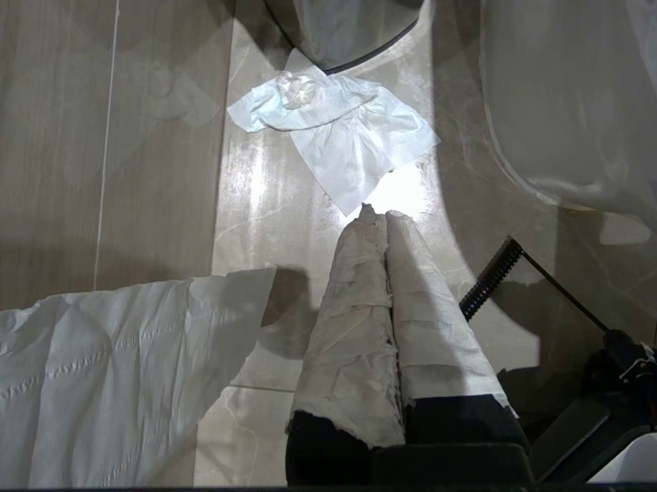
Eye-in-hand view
[INFO] shallower of the large white paper sheet at <70, 383> and the spot at pixel <459, 271>: The large white paper sheet at <70, 383>
[INFO] shallower of the spot at pixel <408, 52> and the spot at pixel <105, 238>: The spot at pixel <105, 238>
[INFO] shallower of the spot at pixel <377, 143> and the spot at pixel <140, 98>: The spot at pixel <140, 98>
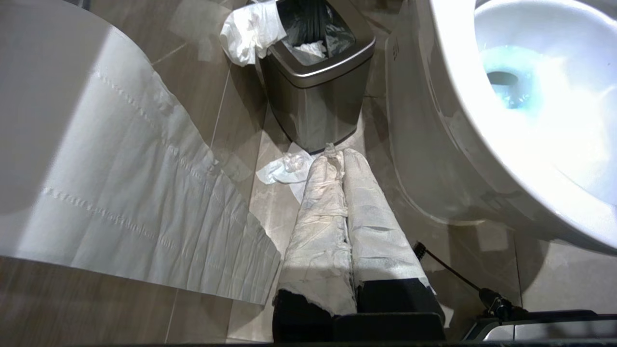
[INFO] shallower of the spot at pixel <425, 50> and the bin at <315, 72>: The spot at pixel <425, 50>
[INFO] shallower of the spot at pixel <347, 14> and the spot at pixel <114, 137>: The spot at pixel <114, 137>
[INFO] shallower of the spot at pixel <20, 208> and the spot at pixel <319, 38>: The spot at pixel <20, 208>
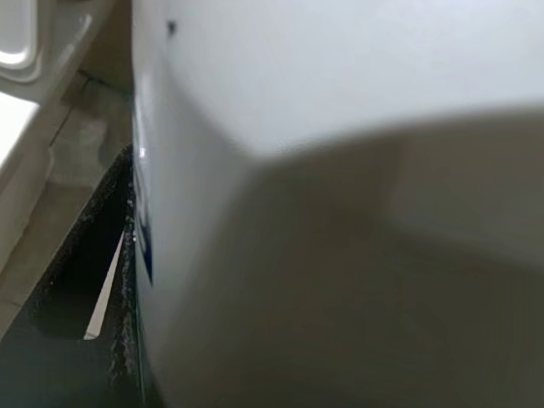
[INFO] shallower of the spot at pixel <31, 93> and the spot at pixel <87, 182>: The spot at pixel <31, 93>
[INFO] shallower of the spot at pixel <106, 83> and the spot at pixel <60, 52>: The spot at pixel <60, 52>
